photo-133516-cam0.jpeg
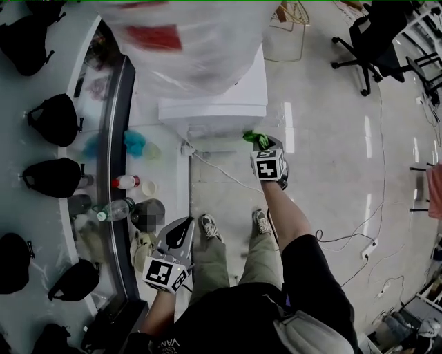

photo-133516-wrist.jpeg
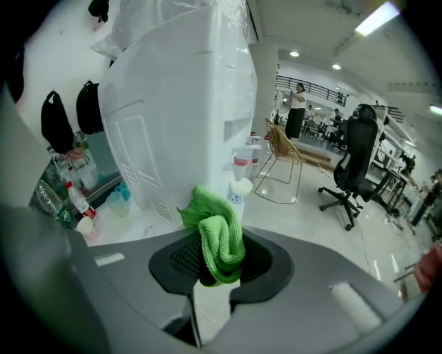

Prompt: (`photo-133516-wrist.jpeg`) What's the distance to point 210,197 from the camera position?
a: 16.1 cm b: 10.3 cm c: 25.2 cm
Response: b

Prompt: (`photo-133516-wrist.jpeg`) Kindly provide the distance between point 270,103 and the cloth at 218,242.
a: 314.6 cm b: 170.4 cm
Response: b

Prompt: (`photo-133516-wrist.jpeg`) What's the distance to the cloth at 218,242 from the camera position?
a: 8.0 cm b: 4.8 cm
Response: a

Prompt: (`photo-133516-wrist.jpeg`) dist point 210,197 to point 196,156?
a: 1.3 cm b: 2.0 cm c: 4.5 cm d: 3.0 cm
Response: c

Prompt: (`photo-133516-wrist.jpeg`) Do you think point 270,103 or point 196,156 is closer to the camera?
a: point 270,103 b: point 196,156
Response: b

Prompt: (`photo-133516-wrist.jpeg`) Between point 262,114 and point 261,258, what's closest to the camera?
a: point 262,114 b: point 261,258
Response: b

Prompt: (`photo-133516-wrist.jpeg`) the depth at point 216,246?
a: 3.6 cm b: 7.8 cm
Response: b

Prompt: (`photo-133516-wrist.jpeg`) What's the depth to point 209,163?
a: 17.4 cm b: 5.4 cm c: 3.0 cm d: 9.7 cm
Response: d

